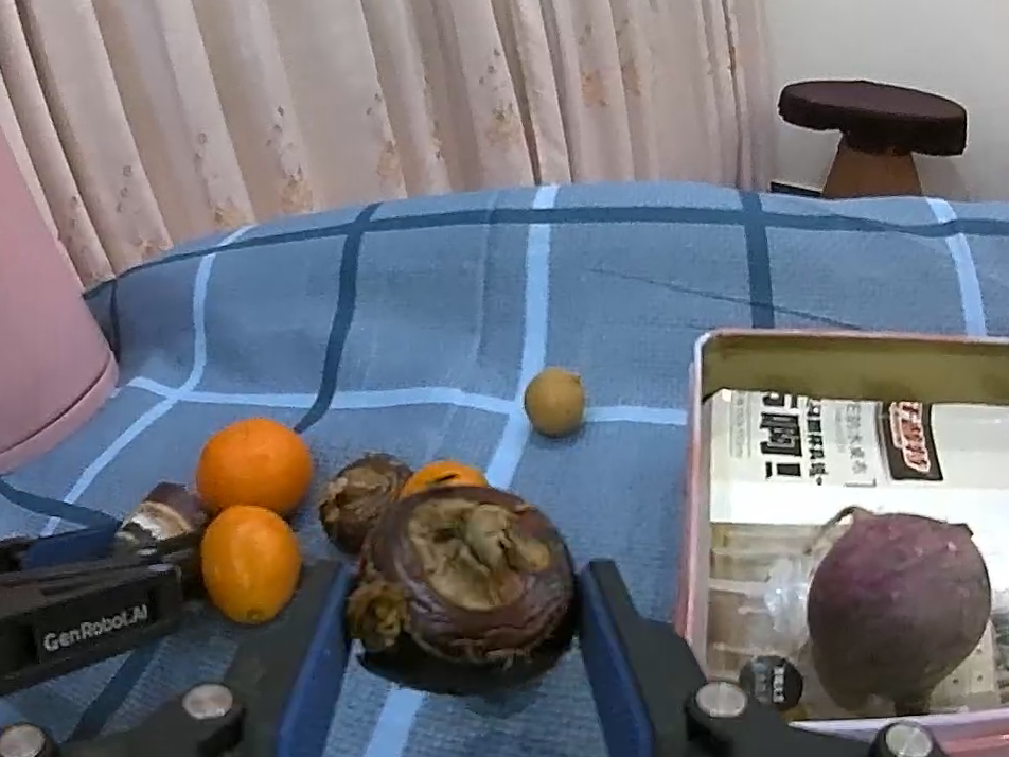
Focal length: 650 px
narrower than 0.06 m, the dark wrinkled fruit at <464, 596>? True or false? -> true
Give me the range from the camera to the purple fruit at <900, 596>. In m, please. Roughly is fine. -> 0.12 m or so.
What's the distance from my viewpoint to the dark wrinkled fruit at <464, 596>? In m, please. Roughly is fine. -> Close to 0.10 m.
